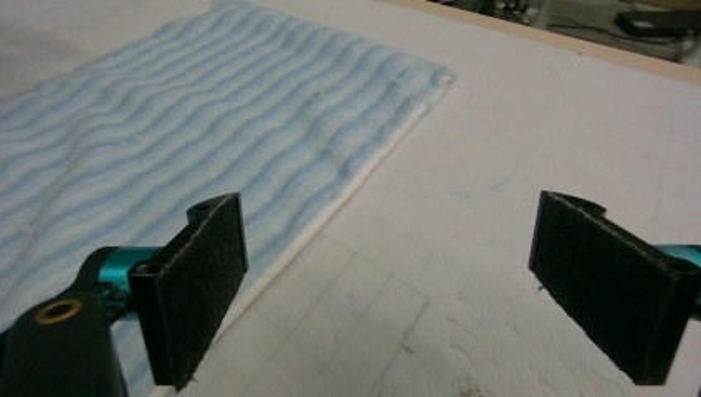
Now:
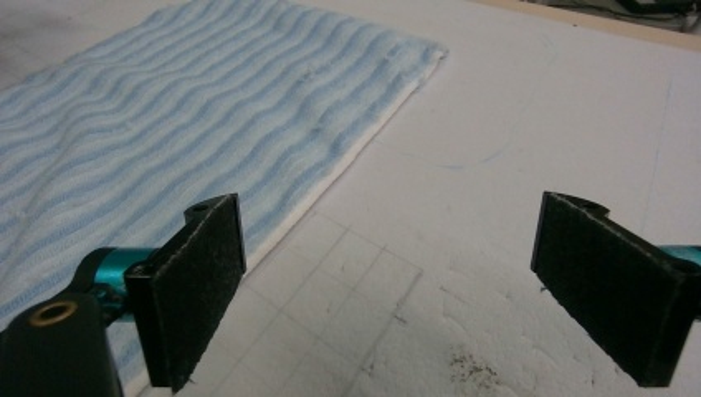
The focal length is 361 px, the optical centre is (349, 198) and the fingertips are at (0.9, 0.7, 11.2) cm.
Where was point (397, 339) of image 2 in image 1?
[404, 370]
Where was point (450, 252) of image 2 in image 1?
[457, 281]
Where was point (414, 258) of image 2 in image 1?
[421, 286]
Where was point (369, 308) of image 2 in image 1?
[376, 336]
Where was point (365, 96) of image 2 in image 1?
[374, 119]
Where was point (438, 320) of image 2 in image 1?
[445, 351]
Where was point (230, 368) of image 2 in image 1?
[237, 394]
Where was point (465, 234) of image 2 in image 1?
[472, 263]
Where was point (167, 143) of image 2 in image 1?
[176, 158]
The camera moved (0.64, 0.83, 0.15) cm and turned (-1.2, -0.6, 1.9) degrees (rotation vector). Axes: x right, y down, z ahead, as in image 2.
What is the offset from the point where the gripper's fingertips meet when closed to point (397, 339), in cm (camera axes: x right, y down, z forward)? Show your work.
Same point in image 1: (404, 370)
Lens distortion: small
With the camera's turn undone = (404, 370) rotated by (1.2, 0.6, -1.9) degrees = (413, 359)
Disparity in y = 359 - 339 = 20 px
Pixels from centre = 359 - 198 = 161 px
Depth = (focal length * move down - pixels from centre * move ahead) / disparity = (361 * 0.83 - 161 * 0.15) / 20 = (299.63 - 24.15) / 20 = 275.48 / 20 = 13.8 cm
Right of the camera = (x - centre x) * depth / focal length = (397 - 349) * 13.8 / 361 = 1.8 cm
Down from the camera = (y - centre y) * depth / focal length = (339 - 198) * 13.8 / 361 = 5.4 cm
Offset = (right, down, depth) - fingertips = (1.8, 5.4, 13.8) - (0.9, 0.7, 11.2) = (0.9, 4.7, 2.6) cm
Between the fingers? no
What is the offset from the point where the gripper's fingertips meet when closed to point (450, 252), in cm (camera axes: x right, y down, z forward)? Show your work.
Same point in image 1: (457, 281)
Lens distortion: small
With the camera's turn undone = (457, 281) rotated by (1.2, 0.6, -1.9) degrees = (463, 270)
Disparity in y = 270 - 252 = 18 px
Pixels from centre = 270 - 198 = 72 px
Depth = (focal length * move down - pixels from centre * move ahead) / disparity = (361 * 0.83 - 72 * 0.15) / 18 = (299.63 - 10.8) / 18 = 288.83 / 18 = 16.0 cm
Right of the camera = (x - centre x) * depth / focal length = (450 - 349) * 16.0 / 361 = 4.5 cm
Down from the camera = (y - centre y) * depth / focal length = (252 - 198) * 16.0 / 361 = 2.4 cm
Offset = (right, down, depth) - fingertips = (4.5, 2.4, 16.0) - (0.9, 0.7, 11.2) = (3.6, 1.7, 4.8) cm
Between the fingers? no
